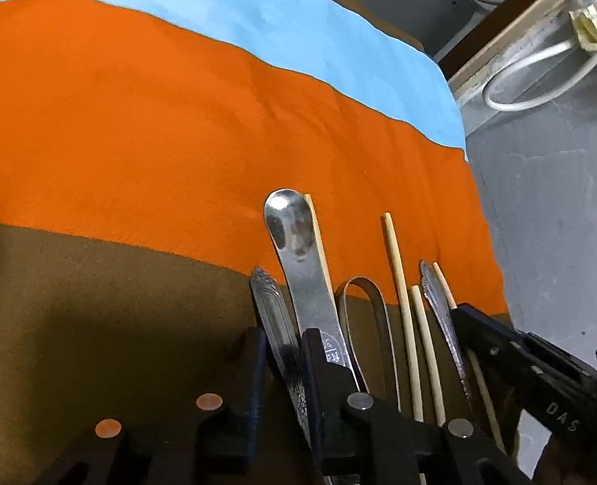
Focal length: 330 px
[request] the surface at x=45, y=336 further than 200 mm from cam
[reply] No.
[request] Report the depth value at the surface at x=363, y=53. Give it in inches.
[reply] 10.4 in or so.
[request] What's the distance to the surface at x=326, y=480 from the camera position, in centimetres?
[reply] Approximately 10.2 cm.
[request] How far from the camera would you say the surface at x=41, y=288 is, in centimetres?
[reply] 8.6 cm, roughly.
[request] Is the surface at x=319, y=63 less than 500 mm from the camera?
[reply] Yes.
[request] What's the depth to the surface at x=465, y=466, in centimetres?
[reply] It's roughly 5.2 cm from the lens.
